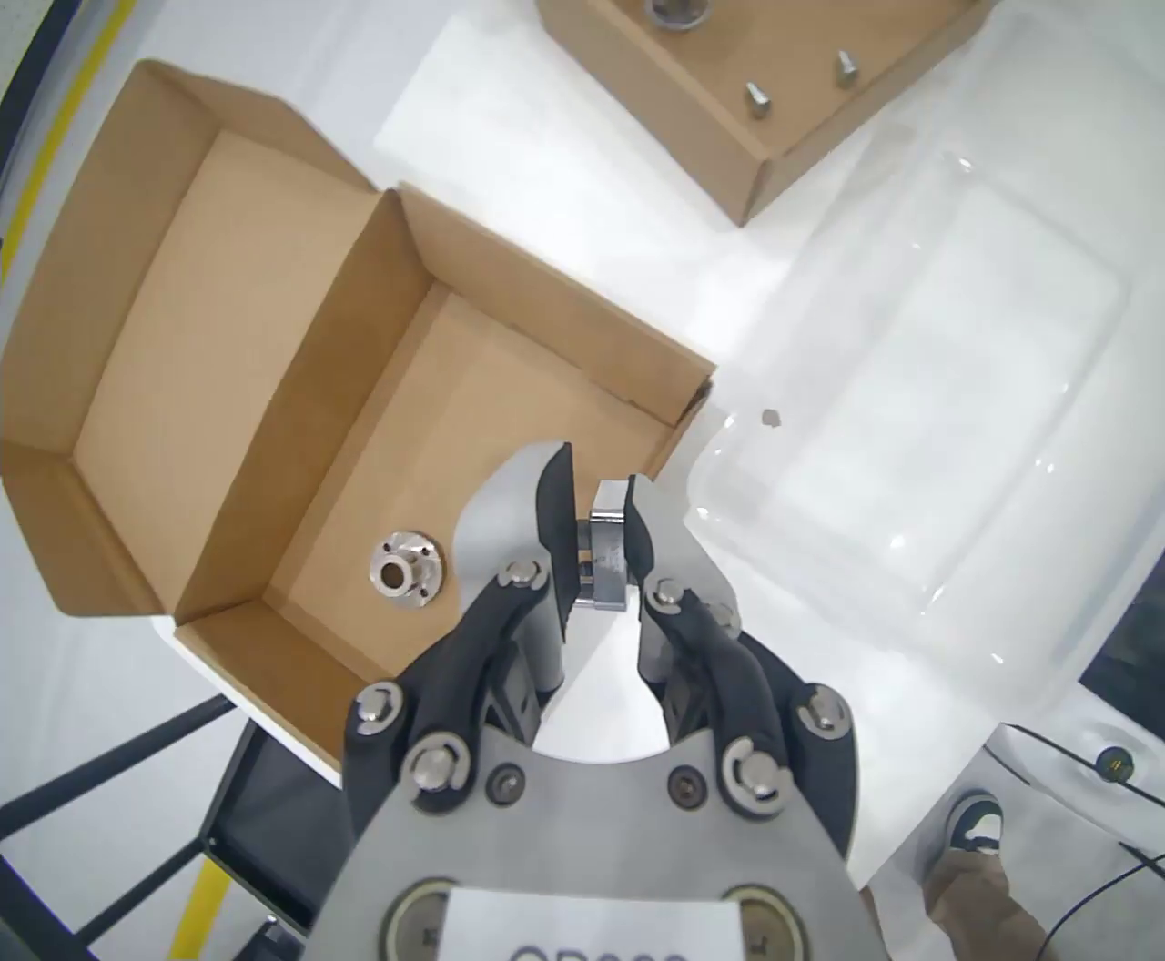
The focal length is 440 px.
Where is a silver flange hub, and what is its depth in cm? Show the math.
Location: (406, 569)
Edges: (374, 550), (443, 583)
Apparent size = √((443 - 374)² + (583 - 550)²) = 76 px
Real size ≈ 5.5 cm
Depth = focal length × real size / apparent size = 440 × 5.5 / 76 = 31.8 cm
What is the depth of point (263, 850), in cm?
54.1
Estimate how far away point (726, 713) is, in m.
0.068
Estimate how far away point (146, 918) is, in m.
1.044
